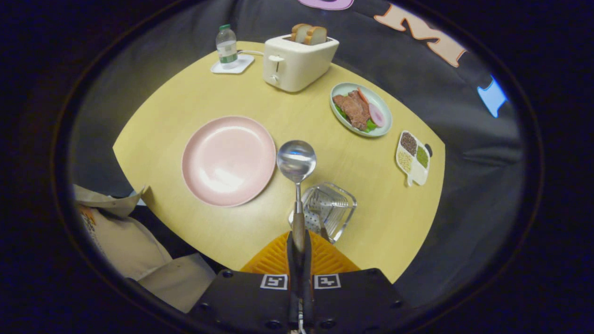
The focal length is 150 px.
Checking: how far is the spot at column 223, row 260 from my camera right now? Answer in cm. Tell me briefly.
Roughly 25.7 cm from the viewpoint.
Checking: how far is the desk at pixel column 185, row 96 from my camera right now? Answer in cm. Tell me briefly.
Roughly 33.8 cm from the viewpoint.
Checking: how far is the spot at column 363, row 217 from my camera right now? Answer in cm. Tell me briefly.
Roughly 32.1 cm from the viewpoint.
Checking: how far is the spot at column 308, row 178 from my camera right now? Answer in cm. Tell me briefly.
Roughly 32.9 cm from the viewpoint.
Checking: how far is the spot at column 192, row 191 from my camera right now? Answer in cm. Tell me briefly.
Roughly 25.9 cm from the viewpoint.
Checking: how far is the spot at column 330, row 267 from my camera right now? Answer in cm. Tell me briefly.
Roughly 7.5 cm from the viewpoint.
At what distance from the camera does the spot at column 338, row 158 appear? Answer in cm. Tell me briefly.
35.0 cm, roughly.
